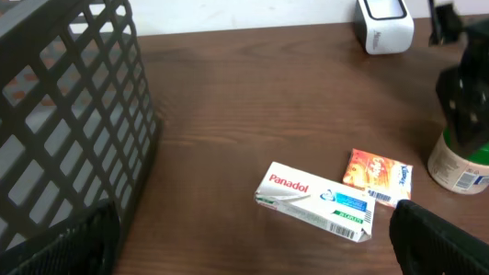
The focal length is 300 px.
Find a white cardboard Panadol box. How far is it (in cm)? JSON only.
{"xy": [324, 202], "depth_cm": 33.1}
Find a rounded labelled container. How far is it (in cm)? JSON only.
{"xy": [465, 175], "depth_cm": 32.9}
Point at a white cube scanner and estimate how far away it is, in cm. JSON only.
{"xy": [383, 21], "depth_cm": 53.5}
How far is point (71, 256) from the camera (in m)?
0.072
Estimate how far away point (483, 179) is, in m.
0.327
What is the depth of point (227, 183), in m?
0.385
